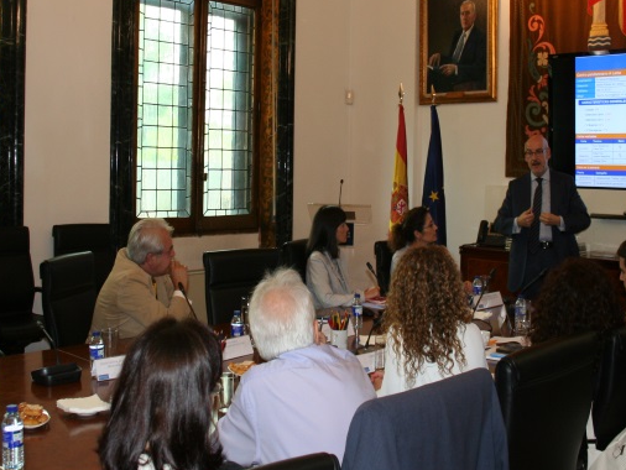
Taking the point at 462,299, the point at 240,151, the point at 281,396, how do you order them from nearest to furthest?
the point at 281,396 < the point at 462,299 < the point at 240,151

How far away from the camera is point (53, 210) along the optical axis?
222 inches

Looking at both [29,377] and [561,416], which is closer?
[561,416]

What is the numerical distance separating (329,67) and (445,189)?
151 centimetres

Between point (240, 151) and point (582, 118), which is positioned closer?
point (582, 118)

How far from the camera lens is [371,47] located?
24.5 feet

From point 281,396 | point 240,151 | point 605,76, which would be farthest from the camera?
point 240,151

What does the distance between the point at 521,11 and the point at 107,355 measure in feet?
15.1

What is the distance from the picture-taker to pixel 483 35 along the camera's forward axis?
6.70 metres

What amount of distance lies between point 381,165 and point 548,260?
261 cm

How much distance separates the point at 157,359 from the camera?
1.60 meters

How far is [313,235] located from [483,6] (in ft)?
9.93

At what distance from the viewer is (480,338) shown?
8.75ft

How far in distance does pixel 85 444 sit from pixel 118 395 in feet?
2.39

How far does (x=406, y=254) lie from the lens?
9.28ft

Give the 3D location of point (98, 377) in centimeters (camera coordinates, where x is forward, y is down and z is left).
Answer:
(286, 47, 71)

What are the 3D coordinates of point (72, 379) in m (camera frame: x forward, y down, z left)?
(2.87, 0.48, 0.80)

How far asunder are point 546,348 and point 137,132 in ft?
15.2

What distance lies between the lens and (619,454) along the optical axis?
2.62 metres

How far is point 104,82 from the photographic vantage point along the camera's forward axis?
19.2ft

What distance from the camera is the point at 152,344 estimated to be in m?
1.63

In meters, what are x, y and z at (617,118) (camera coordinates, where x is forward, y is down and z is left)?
(5.83, -0.81, -2.11)
